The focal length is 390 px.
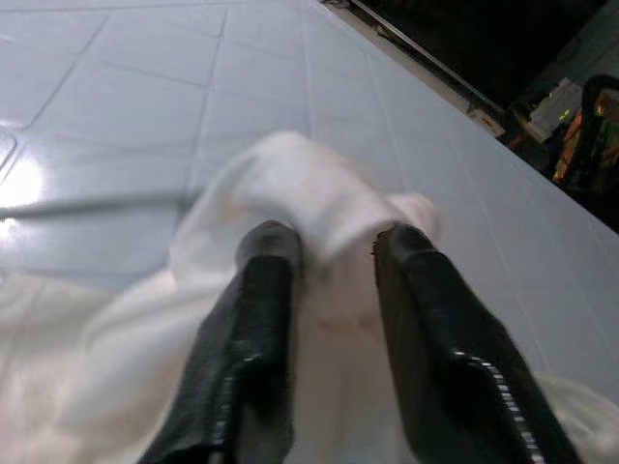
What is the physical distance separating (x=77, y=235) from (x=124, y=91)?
0.158 metres

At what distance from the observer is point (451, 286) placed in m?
0.069

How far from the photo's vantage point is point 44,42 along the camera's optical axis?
0.334 meters

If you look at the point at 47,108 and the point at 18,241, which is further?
the point at 47,108

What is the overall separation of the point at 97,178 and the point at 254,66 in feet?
0.834

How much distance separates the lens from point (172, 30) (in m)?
0.430

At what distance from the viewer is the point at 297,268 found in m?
0.082

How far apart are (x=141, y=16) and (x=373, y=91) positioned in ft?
1.005

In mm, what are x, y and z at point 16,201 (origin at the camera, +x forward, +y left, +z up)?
(237, 177, 16)

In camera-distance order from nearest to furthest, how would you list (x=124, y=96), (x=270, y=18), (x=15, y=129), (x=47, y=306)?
(x=47, y=306) < (x=15, y=129) < (x=124, y=96) < (x=270, y=18)

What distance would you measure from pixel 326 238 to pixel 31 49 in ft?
1.181

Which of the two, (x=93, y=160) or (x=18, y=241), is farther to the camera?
(x=93, y=160)

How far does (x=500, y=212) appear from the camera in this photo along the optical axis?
50.6 cm

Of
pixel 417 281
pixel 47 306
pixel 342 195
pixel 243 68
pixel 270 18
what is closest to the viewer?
pixel 417 281

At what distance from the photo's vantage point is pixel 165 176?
0.301 m

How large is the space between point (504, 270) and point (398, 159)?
17.1 centimetres

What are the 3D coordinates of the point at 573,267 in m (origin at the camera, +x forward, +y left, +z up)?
(0.507, -0.341, -0.050)

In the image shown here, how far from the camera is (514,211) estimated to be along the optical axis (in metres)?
0.528

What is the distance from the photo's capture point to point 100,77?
33.6 cm

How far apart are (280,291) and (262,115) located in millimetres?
361

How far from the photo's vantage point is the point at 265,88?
0.438 metres

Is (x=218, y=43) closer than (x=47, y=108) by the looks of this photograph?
No

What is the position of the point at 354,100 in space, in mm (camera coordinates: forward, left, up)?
(516, -59, 168)
